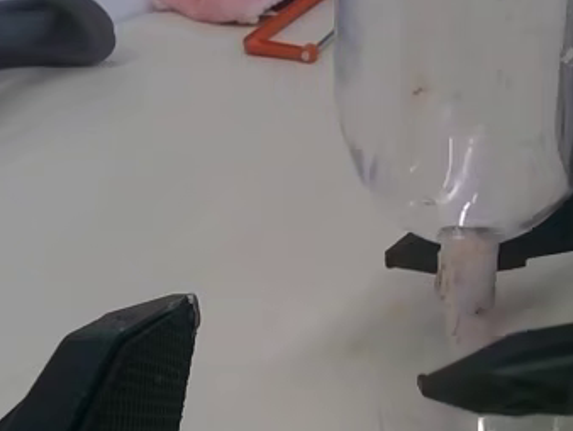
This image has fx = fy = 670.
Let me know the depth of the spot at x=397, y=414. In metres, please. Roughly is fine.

Roughly 0.24 m

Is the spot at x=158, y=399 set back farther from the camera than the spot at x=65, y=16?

No

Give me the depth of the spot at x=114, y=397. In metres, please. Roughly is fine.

Roughly 0.07 m

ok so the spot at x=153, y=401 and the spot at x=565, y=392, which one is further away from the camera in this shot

The spot at x=565, y=392

